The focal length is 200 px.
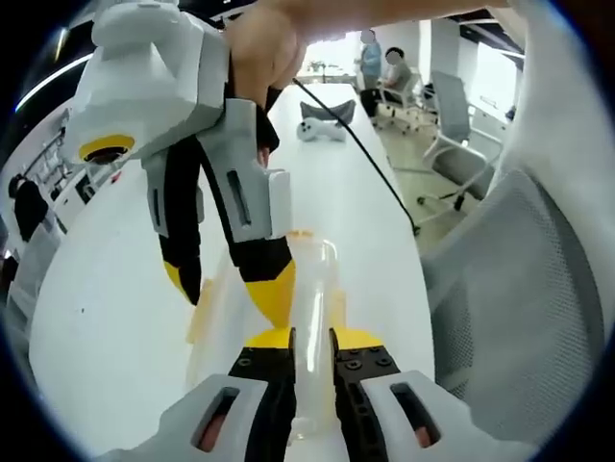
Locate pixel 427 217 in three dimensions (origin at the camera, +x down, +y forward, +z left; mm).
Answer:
(-106, 1306, -822)

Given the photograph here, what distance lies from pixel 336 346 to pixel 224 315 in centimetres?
17.5

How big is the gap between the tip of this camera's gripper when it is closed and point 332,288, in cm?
10.7

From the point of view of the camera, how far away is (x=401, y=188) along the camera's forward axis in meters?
1.532

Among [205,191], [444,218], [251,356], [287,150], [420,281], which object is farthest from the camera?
[444,218]

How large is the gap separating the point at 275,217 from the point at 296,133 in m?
0.488

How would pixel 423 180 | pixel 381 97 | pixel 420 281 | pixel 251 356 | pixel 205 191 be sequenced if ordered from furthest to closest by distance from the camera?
pixel 381 97
pixel 423 180
pixel 205 191
pixel 420 281
pixel 251 356

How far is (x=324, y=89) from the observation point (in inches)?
46.68

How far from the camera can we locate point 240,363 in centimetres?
6.7

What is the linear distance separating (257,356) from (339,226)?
23.7cm

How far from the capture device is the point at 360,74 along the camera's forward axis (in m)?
2.395

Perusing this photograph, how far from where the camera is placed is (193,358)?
0.169m

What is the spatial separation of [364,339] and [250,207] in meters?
0.081

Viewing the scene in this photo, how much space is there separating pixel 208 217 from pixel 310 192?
0.187 metres

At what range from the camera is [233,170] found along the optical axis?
84 millimetres

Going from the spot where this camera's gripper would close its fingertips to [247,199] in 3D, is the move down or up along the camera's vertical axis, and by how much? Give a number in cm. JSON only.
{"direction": "up", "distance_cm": 6.5}

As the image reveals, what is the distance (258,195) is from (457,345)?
24.8 cm

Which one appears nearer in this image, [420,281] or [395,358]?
[395,358]

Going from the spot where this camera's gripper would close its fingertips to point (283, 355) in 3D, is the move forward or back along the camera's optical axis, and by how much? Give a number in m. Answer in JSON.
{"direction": "back", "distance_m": 0.049}

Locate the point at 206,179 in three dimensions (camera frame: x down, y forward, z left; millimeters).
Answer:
(-120, 412, 245)

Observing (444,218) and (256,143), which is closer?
(256,143)

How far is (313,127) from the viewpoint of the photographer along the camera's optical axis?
0.481 meters

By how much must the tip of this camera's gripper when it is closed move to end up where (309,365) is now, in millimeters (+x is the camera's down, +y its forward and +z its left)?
(80, 45, 0)

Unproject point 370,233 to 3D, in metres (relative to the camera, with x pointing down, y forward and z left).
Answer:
(0.002, 0.283, -0.082)

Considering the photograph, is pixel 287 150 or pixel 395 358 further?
pixel 287 150

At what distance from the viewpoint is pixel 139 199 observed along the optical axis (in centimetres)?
39.5

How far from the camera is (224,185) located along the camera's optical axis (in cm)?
8.6
